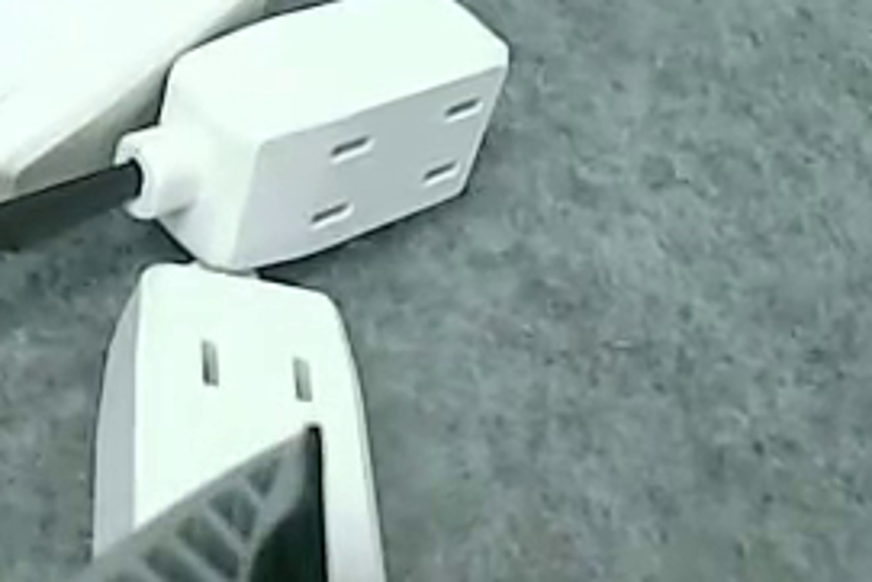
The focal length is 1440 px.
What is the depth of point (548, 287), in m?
0.23
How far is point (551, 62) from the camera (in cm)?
25.4
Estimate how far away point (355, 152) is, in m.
0.19
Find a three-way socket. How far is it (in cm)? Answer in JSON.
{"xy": [329, 117], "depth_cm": 18.3}
